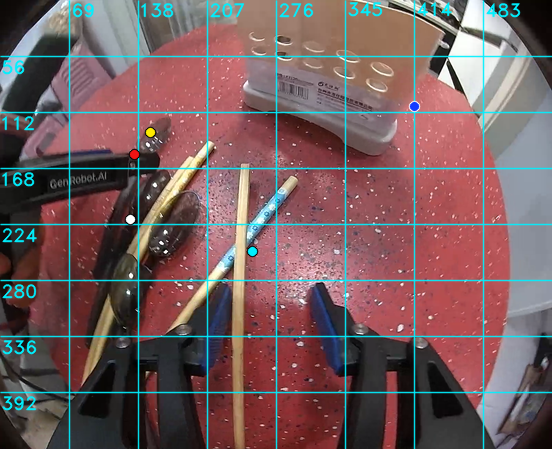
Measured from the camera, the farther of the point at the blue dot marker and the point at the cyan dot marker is the point at the blue dot marker.
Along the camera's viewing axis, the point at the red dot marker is 12 cm out.
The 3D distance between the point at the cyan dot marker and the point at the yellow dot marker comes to 16 cm.
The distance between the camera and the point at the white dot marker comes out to 15 cm.
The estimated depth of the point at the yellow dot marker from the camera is 17 cm.
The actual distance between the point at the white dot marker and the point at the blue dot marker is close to 36 cm.
